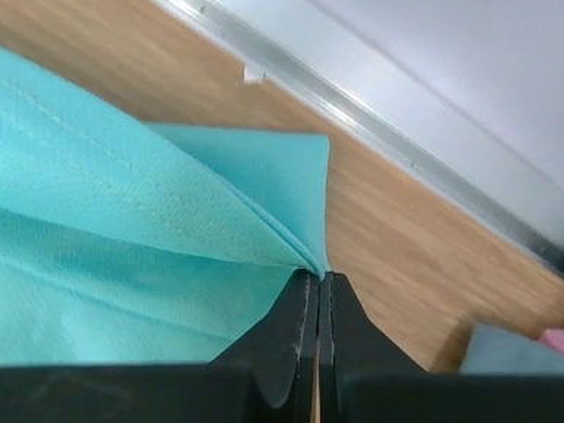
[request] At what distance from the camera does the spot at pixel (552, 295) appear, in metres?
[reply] 0.205 metres, roughly.
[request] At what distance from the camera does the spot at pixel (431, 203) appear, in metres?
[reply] 0.193 metres, roughly.
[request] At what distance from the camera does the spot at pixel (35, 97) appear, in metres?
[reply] 0.143 metres, roughly.
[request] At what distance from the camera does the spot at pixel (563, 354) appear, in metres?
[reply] 0.180 metres, roughly.
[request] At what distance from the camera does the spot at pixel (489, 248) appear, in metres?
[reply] 0.199 metres, roughly.
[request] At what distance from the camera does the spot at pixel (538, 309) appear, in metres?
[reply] 0.202 metres, roughly.
